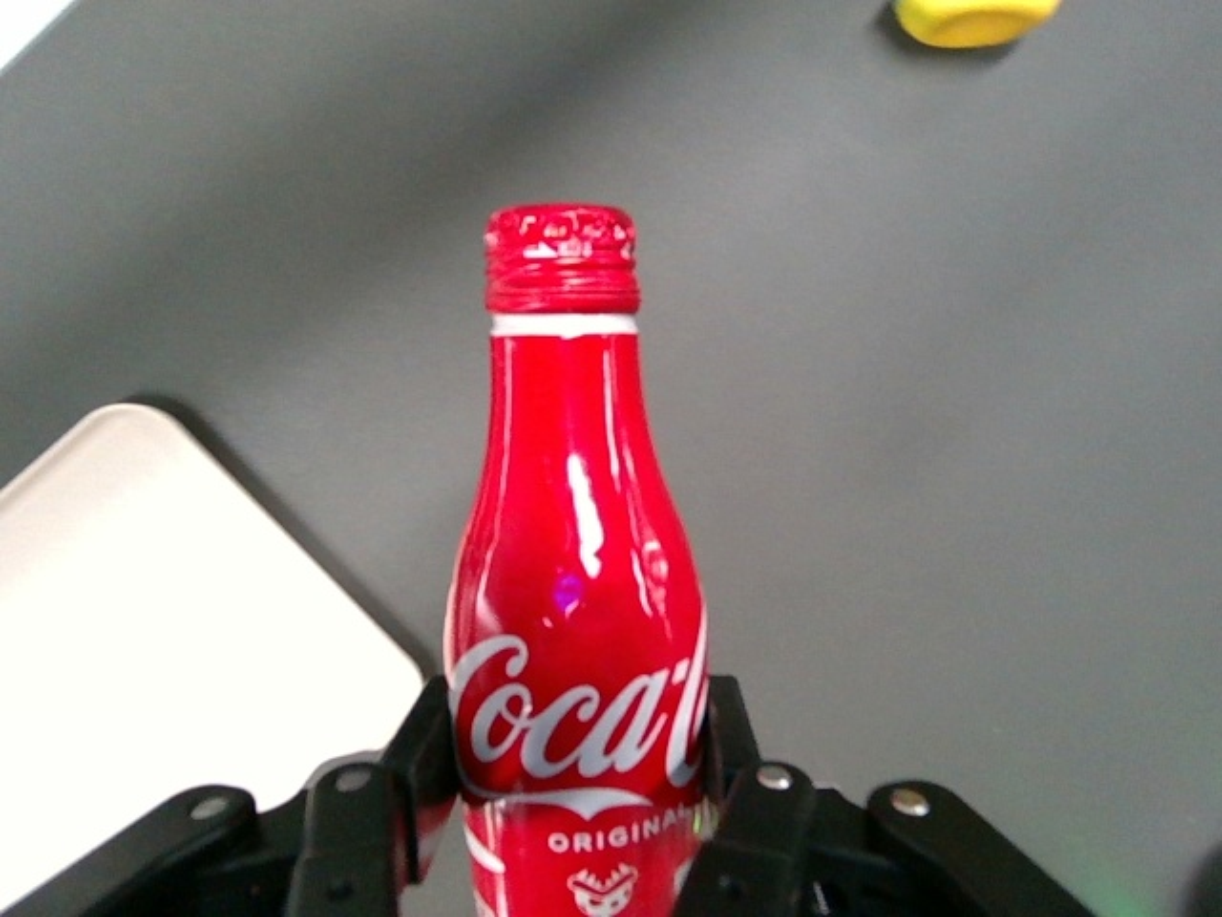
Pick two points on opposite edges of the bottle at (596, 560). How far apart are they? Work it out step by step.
True size ≈ 4.3 cm
Edges: (457, 560), (692, 560)
Apparent size = 692 - 457 = 235 px
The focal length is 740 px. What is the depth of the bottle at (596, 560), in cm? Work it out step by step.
Distance = focal length * true size / apparent size = 740 * 4.3 / 235 = 13.5 cm
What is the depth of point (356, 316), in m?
0.432
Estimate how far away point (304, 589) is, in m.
0.461
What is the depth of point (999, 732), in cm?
52.2
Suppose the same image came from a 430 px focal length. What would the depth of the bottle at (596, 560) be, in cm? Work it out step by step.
Distance = focal length * true size / apparent size = 430 * 4.3 / 235 = 7.9 cm
